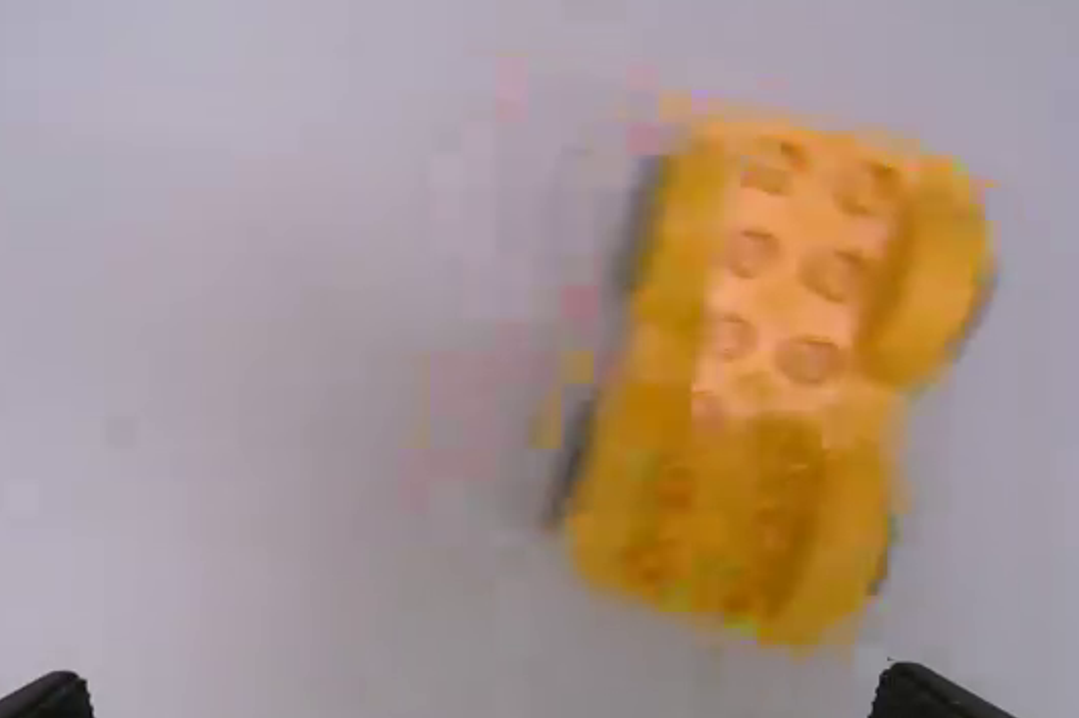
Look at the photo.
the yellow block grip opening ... 47mm
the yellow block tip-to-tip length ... 82mm
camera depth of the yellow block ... 127mm
